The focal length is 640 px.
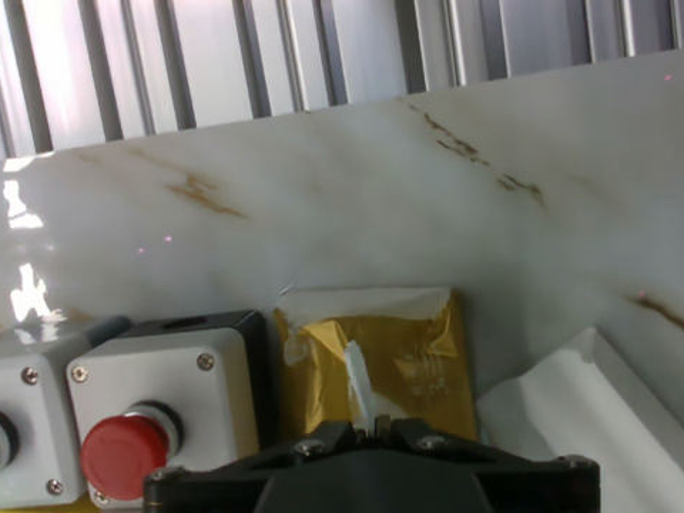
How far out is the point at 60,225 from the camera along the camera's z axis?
35.4 centimetres

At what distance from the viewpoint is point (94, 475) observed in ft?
0.863

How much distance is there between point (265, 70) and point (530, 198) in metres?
0.147

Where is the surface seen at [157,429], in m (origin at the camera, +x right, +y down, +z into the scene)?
(-0.074, 0.069, 0.265)

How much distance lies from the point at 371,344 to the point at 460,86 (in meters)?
0.132

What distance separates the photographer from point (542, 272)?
0.316 meters

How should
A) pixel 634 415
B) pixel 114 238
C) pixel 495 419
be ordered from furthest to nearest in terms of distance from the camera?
1. pixel 114 238
2. pixel 495 419
3. pixel 634 415

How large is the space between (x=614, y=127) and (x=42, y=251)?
0.991ft

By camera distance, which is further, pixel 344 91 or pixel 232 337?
pixel 344 91

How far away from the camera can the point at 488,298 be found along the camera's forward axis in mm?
323

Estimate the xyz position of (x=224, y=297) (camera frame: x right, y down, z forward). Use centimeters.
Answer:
(-6.2, 2.1, 34.5)

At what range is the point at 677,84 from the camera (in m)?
0.293

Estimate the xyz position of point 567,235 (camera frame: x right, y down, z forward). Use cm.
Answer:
(11.1, -1.0, 31.2)

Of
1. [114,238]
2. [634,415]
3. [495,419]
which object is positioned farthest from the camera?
[114,238]

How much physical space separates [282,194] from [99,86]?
110 millimetres

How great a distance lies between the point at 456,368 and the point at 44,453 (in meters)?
0.185

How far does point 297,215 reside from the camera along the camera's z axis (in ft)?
1.091

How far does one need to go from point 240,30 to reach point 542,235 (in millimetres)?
182

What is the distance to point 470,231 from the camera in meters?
0.319

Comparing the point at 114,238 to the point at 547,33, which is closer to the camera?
the point at 547,33

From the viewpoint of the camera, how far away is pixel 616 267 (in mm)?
310

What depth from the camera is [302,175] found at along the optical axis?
32.9cm

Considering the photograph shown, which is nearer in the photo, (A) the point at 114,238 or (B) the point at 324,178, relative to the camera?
(B) the point at 324,178
